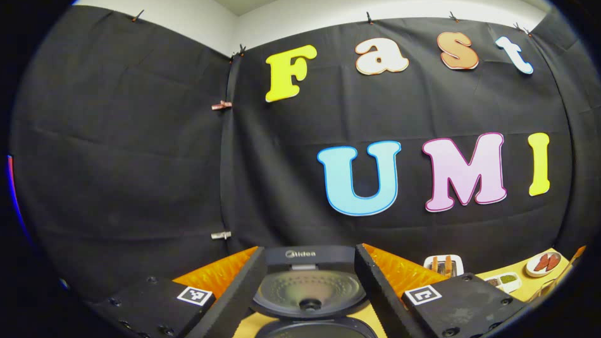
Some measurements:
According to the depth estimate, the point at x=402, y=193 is 670 millimetres from the camera.
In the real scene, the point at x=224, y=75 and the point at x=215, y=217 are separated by 940 millimetres, point to point.
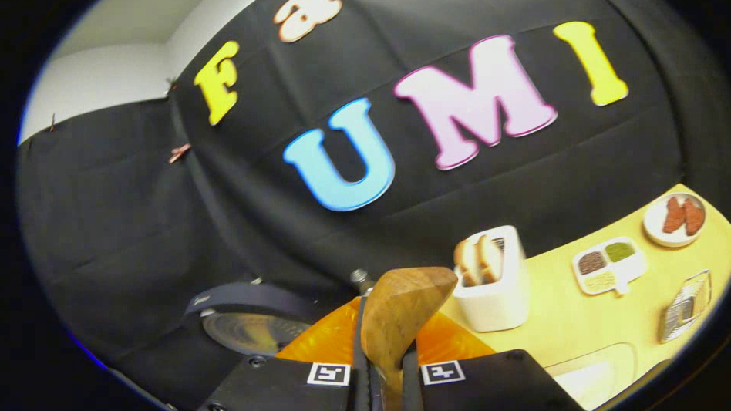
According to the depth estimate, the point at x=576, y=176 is 491 millimetres from the camera.
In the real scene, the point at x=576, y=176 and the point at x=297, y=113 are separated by 845 millimetres, point to point.
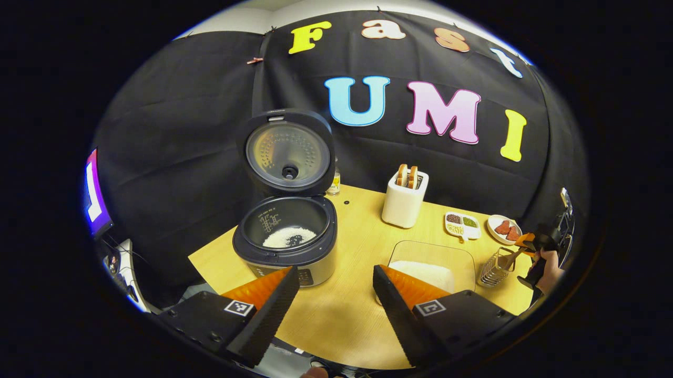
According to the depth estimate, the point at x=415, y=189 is 488 millimetres from the camera.
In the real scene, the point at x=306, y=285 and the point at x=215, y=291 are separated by 269 millimetres, point to point.
